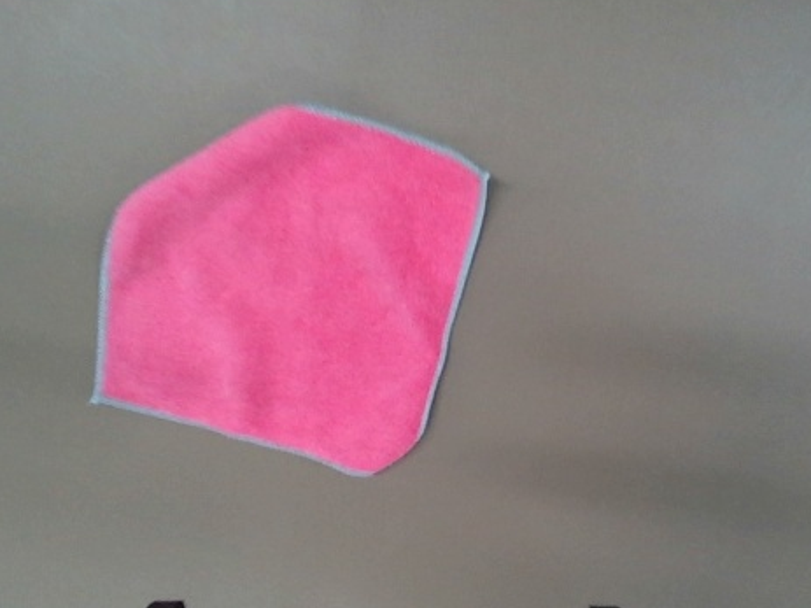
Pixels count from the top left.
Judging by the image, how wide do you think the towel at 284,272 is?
About 9.4 in across.
